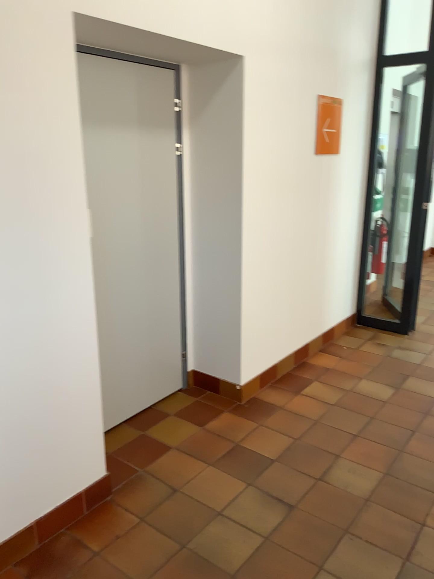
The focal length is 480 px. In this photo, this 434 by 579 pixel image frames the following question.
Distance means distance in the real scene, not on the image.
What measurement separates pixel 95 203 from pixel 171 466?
144cm

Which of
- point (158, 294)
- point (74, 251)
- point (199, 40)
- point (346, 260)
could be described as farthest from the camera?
point (346, 260)

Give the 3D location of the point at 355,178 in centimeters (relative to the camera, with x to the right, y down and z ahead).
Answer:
(124, -93, 427)

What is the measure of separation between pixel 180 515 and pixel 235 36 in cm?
244

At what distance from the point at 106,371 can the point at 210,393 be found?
79 centimetres

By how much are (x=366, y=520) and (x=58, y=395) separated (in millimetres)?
1457

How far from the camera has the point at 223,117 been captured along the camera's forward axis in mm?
2781

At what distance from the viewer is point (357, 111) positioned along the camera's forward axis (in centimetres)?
409

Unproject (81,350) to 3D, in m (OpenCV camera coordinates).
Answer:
(-0.59, 0.29, 2.10)

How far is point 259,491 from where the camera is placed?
232 centimetres

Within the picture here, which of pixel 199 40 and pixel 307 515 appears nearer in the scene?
pixel 307 515

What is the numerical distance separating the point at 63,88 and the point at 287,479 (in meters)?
2.04

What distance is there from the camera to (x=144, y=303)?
2982 millimetres

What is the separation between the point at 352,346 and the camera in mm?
4090

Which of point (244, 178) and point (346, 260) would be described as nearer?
point (244, 178)

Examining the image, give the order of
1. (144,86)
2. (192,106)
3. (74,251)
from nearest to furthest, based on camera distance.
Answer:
1. (74,251)
2. (144,86)
3. (192,106)

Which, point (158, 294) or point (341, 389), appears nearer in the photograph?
point (158, 294)

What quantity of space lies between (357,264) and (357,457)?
7.73 ft

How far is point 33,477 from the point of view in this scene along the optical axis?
1991 millimetres

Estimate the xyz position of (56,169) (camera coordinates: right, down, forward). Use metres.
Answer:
(-0.61, -0.44, 1.84)

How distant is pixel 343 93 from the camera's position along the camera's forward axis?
386 cm

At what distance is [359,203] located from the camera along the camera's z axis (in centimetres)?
439

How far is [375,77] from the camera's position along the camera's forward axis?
416 cm
